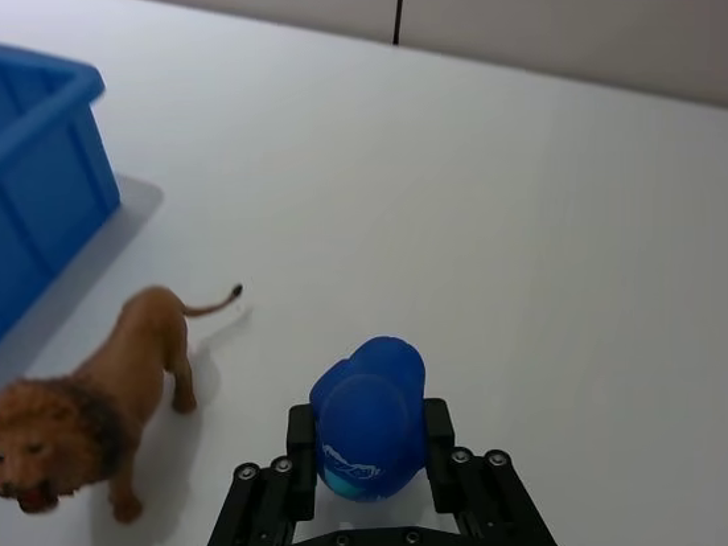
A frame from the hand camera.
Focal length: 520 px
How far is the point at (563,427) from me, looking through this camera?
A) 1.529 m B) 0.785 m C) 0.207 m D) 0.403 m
C
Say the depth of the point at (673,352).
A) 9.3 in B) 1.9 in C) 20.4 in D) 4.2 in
A
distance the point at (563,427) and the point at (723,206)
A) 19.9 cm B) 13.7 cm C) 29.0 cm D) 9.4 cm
A
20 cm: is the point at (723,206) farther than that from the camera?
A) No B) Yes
B
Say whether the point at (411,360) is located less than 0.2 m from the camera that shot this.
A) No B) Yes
B
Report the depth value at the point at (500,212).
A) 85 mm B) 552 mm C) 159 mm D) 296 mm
D
